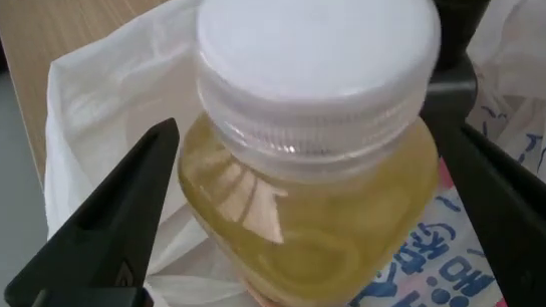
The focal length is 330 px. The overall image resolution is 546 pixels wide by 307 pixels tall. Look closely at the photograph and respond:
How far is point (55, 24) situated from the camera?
1.178 feet

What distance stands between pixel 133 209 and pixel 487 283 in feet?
0.55

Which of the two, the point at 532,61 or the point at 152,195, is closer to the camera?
the point at 152,195

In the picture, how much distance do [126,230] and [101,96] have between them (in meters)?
0.14

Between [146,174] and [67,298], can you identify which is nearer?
[67,298]

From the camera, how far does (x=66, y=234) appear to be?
0.07 metres

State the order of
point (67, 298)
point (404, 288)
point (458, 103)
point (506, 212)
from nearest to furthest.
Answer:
1. point (67, 298)
2. point (506, 212)
3. point (458, 103)
4. point (404, 288)

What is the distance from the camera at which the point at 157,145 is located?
102 mm

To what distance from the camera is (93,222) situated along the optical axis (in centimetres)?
7.9

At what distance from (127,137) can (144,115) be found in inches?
0.65

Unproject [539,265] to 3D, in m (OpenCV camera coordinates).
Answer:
(0.059, 0.025, 0.072)

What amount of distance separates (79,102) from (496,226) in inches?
7.73

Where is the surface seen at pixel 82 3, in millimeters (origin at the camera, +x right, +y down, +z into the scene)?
(-220, -174, 380)

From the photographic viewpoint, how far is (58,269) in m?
0.07

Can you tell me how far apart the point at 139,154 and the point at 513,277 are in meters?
0.10

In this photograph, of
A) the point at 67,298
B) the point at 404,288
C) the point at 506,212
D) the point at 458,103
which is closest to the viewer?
the point at 67,298

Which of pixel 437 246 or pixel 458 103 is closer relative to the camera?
pixel 458 103

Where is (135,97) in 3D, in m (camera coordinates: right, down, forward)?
(-0.083, -0.034, 0.201)

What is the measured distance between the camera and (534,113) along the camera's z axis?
6.83 inches

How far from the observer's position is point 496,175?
0.284ft

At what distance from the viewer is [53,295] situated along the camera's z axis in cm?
6.2

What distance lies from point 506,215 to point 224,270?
155 millimetres

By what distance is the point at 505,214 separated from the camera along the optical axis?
0.08 meters
